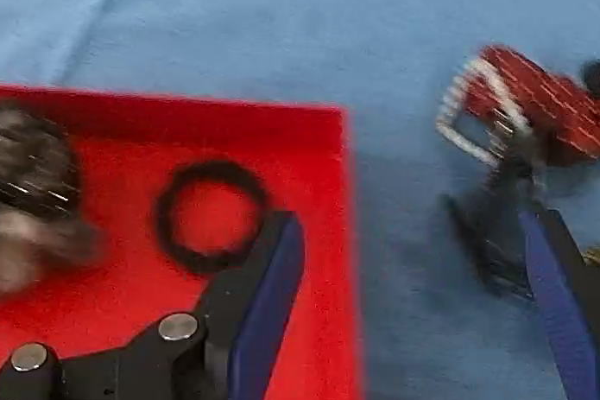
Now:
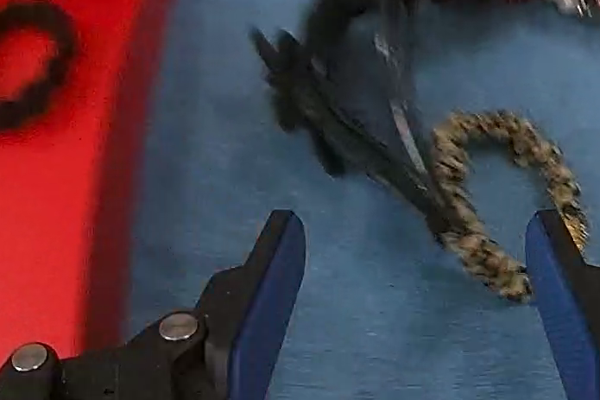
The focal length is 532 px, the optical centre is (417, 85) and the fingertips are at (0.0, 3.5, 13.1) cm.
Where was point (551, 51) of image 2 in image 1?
out of view
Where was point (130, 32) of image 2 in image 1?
[336, 202]
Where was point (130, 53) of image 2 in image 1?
[338, 219]
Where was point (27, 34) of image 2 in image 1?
[217, 189]
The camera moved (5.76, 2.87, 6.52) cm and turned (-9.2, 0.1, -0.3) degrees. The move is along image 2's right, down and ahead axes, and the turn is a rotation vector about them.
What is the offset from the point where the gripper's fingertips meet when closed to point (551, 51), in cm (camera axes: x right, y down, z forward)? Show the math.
Match in image 1: out of view, so can't triangulate
Estimated depth ≈ 20.6 cm
Right of the camera = (x - centre x) · depth / focal length = (551 - 417) · 20.6 / 532 = 5.2 cm
Down from the camera = (y - centre y) · depth / focal length = (51 - 85) · 20.6 / 532 = -1.3 cm
From the fingertips = (right, down, depth) - fingertips = (5.2, -1.3, 20.6) - (0.0, 3.5, 13.1) = (5.2, -4.8, 7.5) cm
Would closing now pinch that exact spot? no
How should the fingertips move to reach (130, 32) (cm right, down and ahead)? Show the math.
Match in image 1: (336, 202)
Lens distortion: too large to triangulate
Estimated depth ≈ 14.1 cm
Right of the camera ≈ -8.5 cm
Down from the camera ≈ -1.6 cm
From the fingertips = (right, down, depth) - fingertips = (-8.5, -1.6, 14.1) - (0.0, 3.5, 13.1) = (-8.5, -5.1, 1.0) cm
Would closing now pinch that exact spot? no
